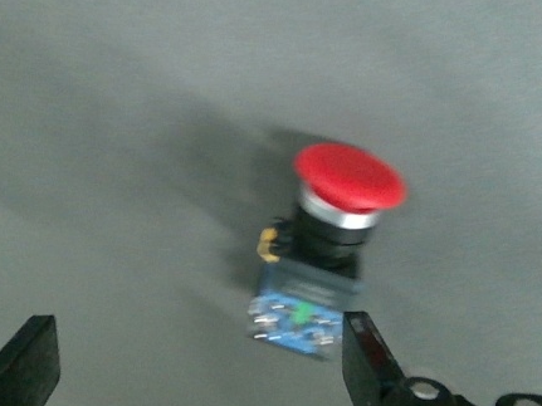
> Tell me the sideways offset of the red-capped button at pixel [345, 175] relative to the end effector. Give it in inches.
1.9 in to the right
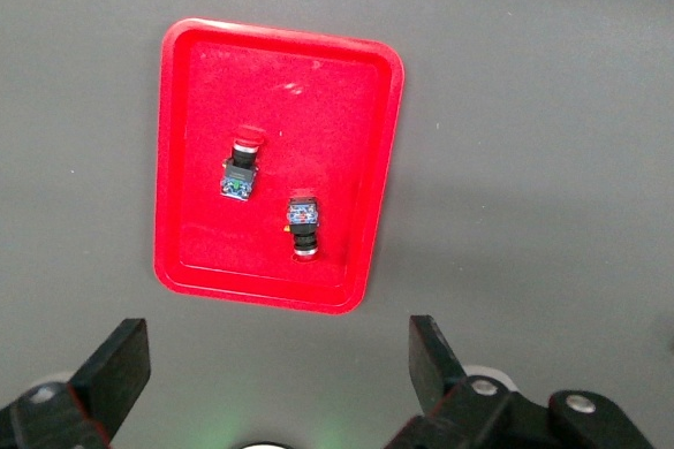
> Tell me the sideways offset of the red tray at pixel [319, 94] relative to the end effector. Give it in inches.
0.9 in to the right
